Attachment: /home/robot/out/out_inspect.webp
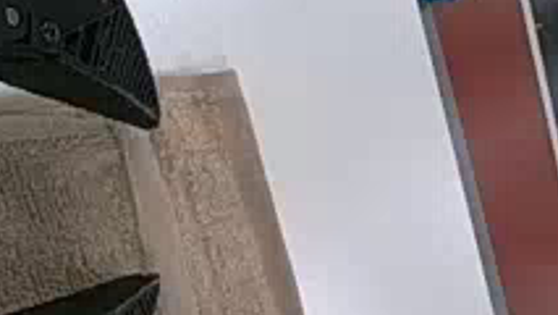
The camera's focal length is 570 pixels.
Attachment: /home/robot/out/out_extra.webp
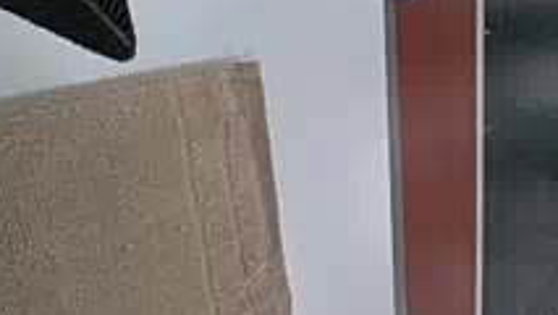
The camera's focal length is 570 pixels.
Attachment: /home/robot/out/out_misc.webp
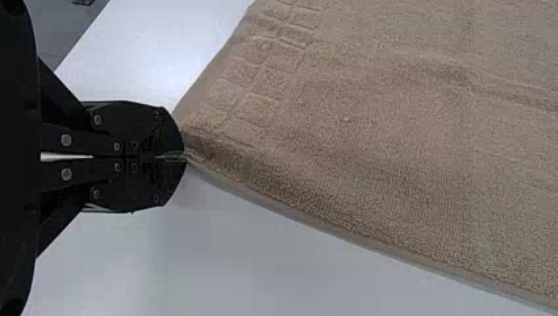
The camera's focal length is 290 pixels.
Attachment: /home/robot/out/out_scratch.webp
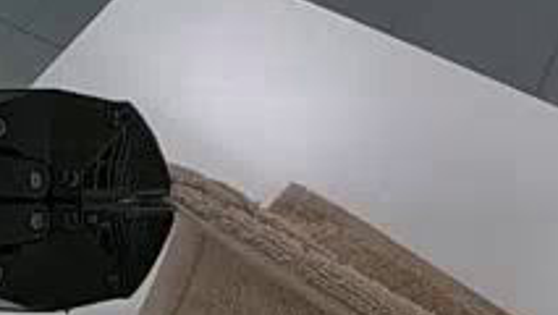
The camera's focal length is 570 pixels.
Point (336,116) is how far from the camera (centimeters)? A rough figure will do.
33 centimeters.
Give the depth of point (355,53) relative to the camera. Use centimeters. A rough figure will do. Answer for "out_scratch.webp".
35 centimeters.
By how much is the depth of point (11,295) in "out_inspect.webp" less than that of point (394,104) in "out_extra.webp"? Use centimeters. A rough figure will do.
201 centimeters.
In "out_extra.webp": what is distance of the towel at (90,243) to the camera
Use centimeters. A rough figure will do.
31 centimeters.
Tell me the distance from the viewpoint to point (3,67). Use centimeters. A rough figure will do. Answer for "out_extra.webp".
28 centimeters.
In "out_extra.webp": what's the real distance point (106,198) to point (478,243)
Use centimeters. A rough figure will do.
304 centimeters.
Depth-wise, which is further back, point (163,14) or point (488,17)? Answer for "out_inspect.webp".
Point (488,17).
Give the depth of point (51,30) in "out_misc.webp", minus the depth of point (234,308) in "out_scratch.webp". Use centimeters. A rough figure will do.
121 centimeters.
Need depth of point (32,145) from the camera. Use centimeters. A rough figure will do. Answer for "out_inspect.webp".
20 centimeters.
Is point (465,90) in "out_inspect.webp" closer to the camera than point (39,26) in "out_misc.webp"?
No.
